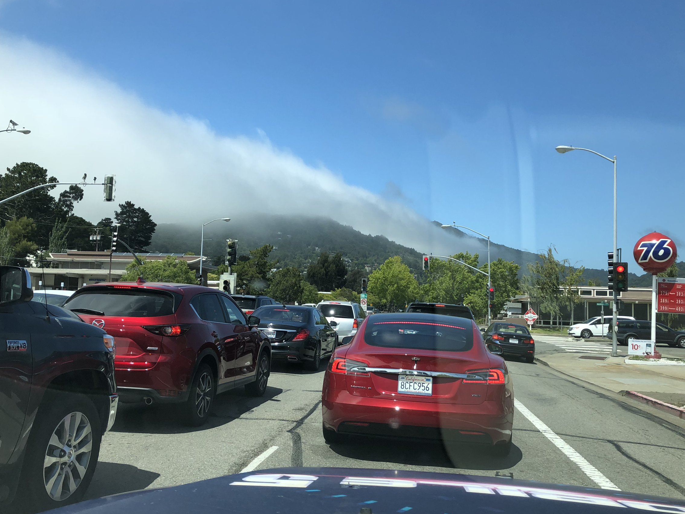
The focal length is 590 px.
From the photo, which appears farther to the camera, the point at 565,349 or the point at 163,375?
the point at 565,349

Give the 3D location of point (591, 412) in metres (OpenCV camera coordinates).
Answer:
(4.36, 2.73, 10.25)

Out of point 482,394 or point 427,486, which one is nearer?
point 427,486

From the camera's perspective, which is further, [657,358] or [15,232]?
[15,232]

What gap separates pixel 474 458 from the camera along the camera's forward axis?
20.8ft

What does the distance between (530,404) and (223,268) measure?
45.1m

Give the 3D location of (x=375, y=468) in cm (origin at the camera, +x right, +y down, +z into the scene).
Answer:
(30, 193, 534)

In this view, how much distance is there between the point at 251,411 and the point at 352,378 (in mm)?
3207

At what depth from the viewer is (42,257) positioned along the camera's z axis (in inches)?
270

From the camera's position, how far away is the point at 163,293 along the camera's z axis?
7.37m

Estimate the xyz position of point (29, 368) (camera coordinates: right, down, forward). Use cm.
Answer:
(-203, 72, 381)

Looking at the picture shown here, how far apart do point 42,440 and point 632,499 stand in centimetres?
357

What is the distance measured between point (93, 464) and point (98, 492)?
0.38 meters

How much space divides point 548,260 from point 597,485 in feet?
186

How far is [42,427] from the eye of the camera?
12.9ft

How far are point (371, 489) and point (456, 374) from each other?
331 centimetres

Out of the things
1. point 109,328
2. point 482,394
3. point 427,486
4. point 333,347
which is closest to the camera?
point 427,486

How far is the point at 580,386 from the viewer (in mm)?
14537

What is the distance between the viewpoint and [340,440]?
6588mm

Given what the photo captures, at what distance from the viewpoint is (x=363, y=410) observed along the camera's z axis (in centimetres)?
588

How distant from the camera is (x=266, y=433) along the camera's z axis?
7.18 meters

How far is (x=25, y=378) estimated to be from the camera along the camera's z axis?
12.4 feet

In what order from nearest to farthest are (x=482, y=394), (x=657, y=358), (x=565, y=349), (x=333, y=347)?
1. (x=482, y=394)
2. (x=333, y=347)
3. (x=657, y=358)
4. (x=565, y=349)
